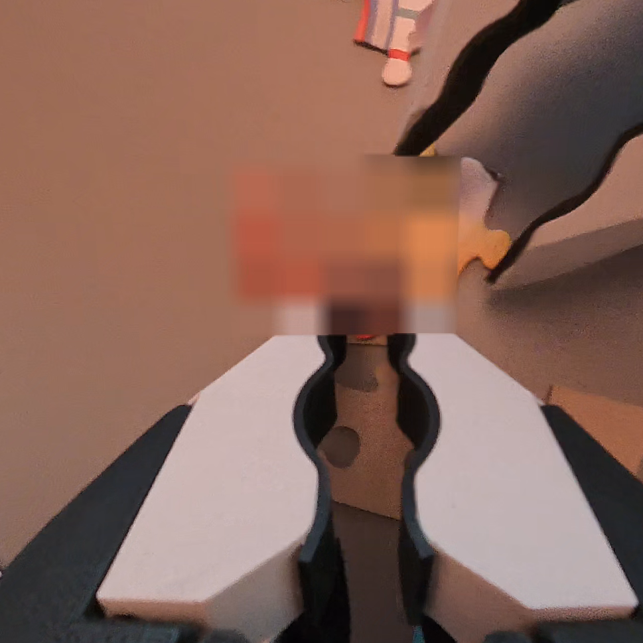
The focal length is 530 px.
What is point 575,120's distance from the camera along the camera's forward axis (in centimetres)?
15.3

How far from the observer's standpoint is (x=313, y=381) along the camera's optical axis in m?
0.101

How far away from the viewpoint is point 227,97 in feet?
0.573

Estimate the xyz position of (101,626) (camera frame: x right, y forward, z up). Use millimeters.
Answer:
(-25, 62, -36)

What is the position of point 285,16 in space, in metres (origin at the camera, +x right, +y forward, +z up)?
(-0.009, 0.174, 0.093)

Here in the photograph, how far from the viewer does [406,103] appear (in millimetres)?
163

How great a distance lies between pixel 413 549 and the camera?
0.068 m

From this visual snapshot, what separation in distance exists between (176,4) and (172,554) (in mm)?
173

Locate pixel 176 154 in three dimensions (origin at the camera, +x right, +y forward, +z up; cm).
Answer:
(-4.3, 17.5, 5.1)

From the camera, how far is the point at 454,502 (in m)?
0.073

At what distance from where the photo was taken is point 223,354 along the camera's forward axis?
0.164m

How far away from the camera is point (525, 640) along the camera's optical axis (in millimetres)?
55

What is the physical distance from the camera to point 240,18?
0.177m
